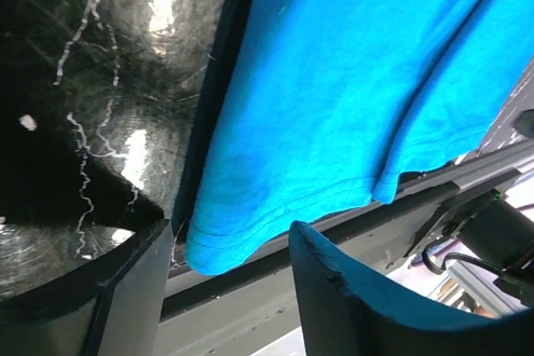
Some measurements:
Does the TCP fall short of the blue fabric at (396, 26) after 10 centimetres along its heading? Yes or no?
no
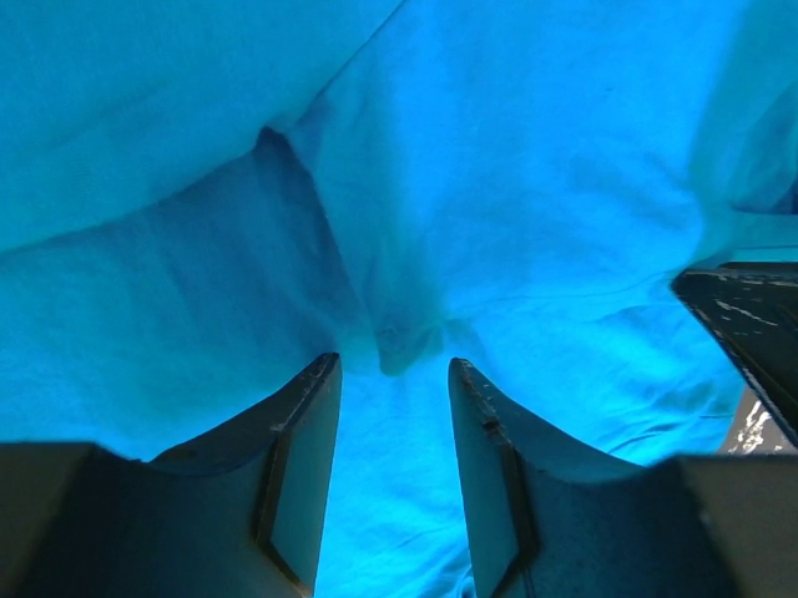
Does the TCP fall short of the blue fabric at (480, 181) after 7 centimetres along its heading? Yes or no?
no
